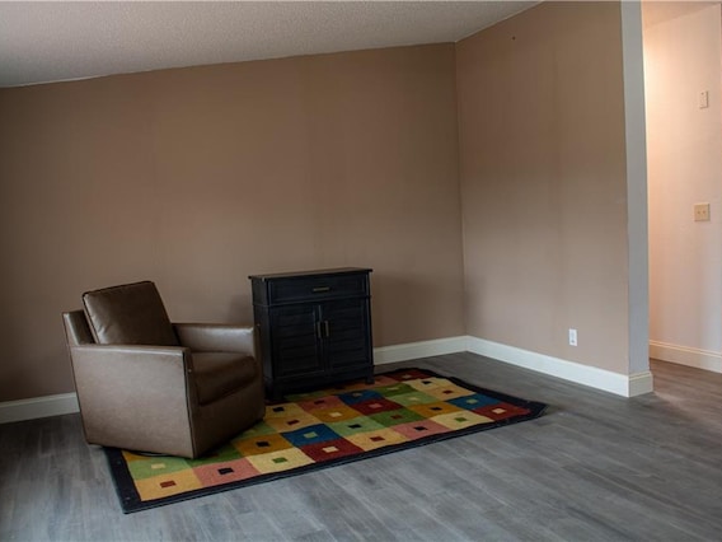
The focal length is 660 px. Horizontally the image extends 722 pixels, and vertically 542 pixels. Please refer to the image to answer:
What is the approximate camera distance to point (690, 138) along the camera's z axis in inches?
181

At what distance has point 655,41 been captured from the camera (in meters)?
4.83

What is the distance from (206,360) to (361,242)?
76.6 inches

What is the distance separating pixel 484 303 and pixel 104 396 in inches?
118

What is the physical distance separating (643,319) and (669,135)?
1.56m

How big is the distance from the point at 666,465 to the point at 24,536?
8.73ft

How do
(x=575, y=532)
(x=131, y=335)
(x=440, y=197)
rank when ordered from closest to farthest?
(x=575, y=532)
(x=131, y=335)
(x=440, y=197)

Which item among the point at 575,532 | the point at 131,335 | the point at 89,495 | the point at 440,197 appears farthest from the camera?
the point at 440,197

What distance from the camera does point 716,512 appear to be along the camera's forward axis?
2.44 m

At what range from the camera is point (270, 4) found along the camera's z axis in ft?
11.5

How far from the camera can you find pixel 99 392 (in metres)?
3.40

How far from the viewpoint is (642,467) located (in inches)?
113

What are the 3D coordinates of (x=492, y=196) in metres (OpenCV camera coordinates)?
(1.02, -0.58, 5.12)

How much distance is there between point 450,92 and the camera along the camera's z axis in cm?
541

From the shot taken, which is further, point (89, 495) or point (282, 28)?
point (282, 28)

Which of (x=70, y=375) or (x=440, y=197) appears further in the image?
(x=440, y=197)

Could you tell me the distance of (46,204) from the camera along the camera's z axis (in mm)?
4270

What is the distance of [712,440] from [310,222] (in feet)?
9.87

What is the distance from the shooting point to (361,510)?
264 centimetres

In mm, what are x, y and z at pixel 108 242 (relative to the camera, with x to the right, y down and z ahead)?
(-1667, -189, 4423)

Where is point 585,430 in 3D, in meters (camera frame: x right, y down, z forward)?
(1.16, 0.83, 3.41)

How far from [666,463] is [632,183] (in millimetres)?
1711

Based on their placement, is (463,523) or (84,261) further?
(84,261)
